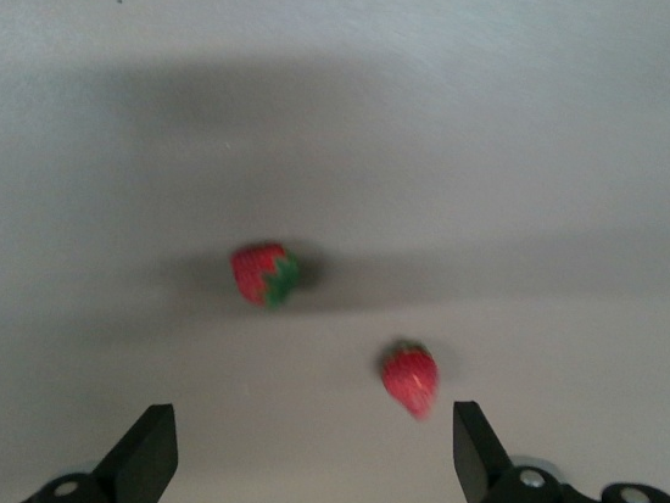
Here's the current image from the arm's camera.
Quick check: how far is point [1, 314] from the strawberries seen at [266, 275]? Answer in mm. Roughly is fine. roughly 162 millimeters
What's nearer the camera in this picture, the strawberries seen at [266, 275] or point [570, 479]? The strawberries seen at [266, 275], by the look of it.
Can you tell how far point [27, 375] is from the camera? Answer in mm. Roughly is fine. 289 millimeters, roughly.
camera to point [26, 65] distance pls
Answer in mm. Roughly is fine. Its depth is about 219 millimeters.
Would you say point [557, 499] or point [317, 337] is farther from the camera? Point [317, 337], it's more distant.
From the camera, how far is point [1, 314]? Answer in mm. Roughly is fine. Somewhere near 272 millimeters.
How far would I have to move to get from point [489, 167] to point [26, 65] in a straight line? Answer in mm. Roughly is fine. Straight line: 226 millimeters.
So how far away from us is point [489, 167] in this picture? Answer in mm. Roughly is fine. I'd say 234 millimeters.
